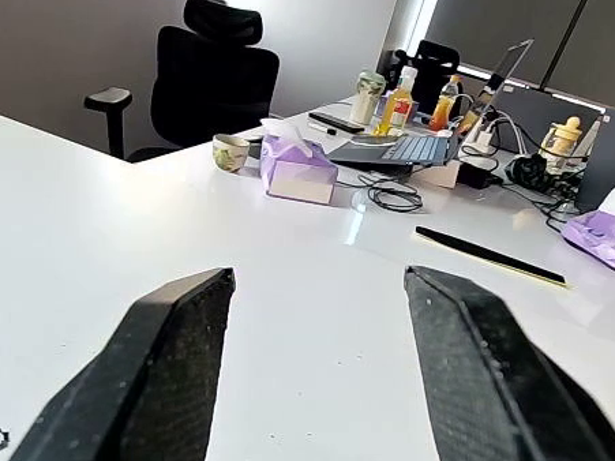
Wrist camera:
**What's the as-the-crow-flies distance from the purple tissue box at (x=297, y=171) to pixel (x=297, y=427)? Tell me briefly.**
Best guess: 38.3 centimetres.

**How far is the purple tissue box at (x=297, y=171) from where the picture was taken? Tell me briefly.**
57.4 centimetres from the camera.

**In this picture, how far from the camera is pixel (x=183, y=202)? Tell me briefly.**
Close to 48.6 centimetres.

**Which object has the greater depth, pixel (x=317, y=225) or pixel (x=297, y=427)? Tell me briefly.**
Pixel (x=317, y=225) is the farther one.

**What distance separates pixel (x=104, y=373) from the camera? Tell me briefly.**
5.9 centimetres, roughly.

